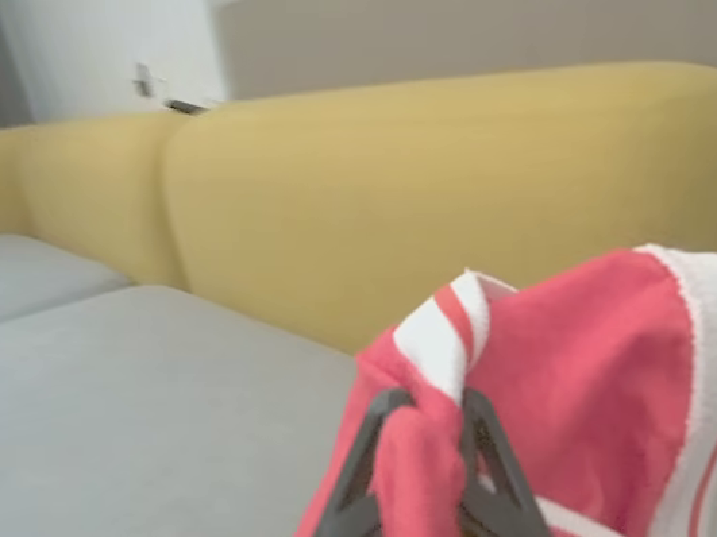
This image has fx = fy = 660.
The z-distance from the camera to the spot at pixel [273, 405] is 0.785 m.
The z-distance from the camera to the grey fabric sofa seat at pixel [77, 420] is 0.828 m.
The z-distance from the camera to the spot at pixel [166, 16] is 1.885 m.
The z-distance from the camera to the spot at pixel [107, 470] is 0.698 m.
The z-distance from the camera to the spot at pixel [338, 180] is 0.934 m.
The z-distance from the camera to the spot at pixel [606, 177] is 0.609 m.
